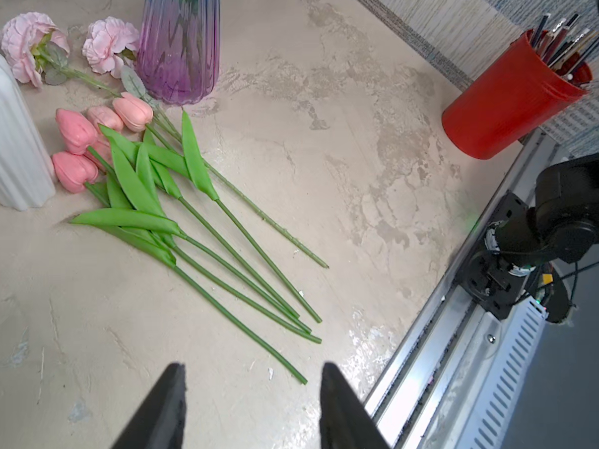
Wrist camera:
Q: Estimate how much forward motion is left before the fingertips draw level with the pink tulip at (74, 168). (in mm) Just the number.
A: 244
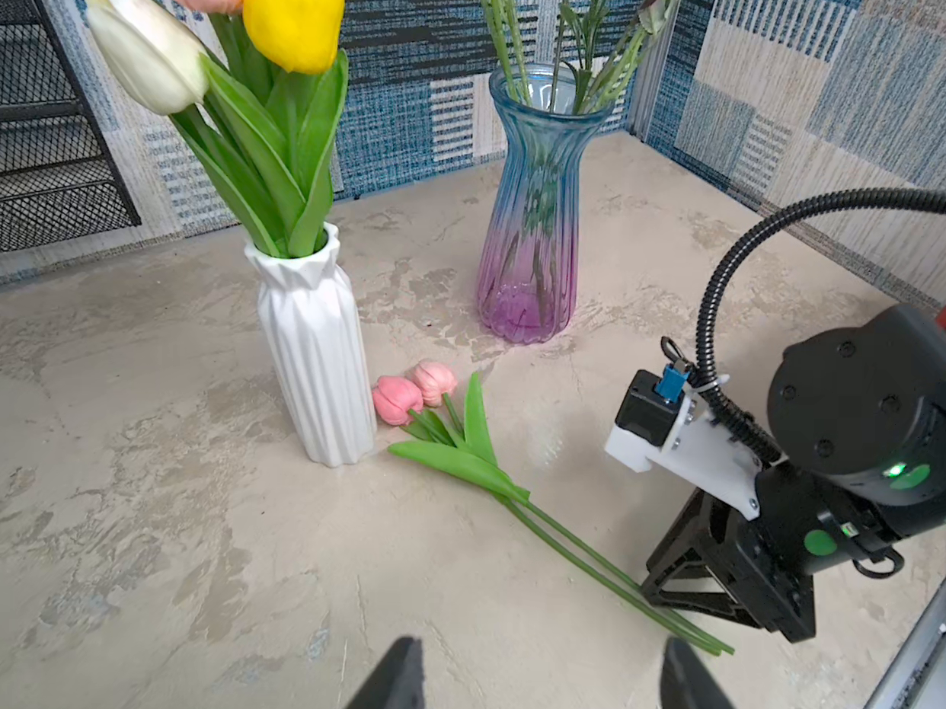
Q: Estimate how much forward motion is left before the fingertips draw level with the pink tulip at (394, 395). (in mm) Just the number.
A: 304
